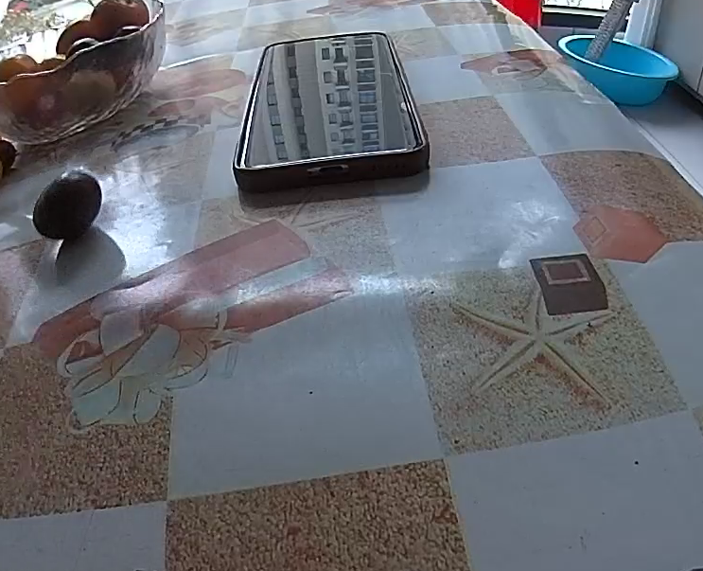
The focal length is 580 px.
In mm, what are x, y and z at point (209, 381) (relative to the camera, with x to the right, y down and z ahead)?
(-38, 24, 152)

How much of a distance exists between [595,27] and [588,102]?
1.866m

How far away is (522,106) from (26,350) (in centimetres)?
23.0

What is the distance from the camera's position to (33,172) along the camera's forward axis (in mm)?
271

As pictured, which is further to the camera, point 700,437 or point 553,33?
point 553,33

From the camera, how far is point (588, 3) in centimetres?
177.1

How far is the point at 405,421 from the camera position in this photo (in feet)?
0.447

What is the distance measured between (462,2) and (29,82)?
12.19 inches

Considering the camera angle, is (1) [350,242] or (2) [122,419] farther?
(1) [350,242]

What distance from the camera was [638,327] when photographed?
0.151m

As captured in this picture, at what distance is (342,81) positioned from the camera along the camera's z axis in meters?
0.277

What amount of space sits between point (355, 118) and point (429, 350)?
0.422ft

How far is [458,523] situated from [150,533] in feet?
0.231

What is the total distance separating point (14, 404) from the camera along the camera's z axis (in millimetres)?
153

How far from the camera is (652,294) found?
0.525 ft

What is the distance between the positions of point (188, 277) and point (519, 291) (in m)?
0.104

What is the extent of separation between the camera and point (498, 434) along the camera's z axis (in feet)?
0.429

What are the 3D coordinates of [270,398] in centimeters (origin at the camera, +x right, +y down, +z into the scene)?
(-2.1, 2.8, 14.6)

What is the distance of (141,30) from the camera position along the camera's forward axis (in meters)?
0.283

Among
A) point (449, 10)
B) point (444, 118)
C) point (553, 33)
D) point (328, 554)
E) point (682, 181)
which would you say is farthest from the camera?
point (553, 33)

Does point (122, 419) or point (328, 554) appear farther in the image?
point (122, 419)

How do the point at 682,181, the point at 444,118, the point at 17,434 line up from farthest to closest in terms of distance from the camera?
the point at 444,118 → the point at 682,181 → the point at 17,434

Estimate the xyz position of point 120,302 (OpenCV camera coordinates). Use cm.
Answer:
(-7.6, 0.3, 18.1)
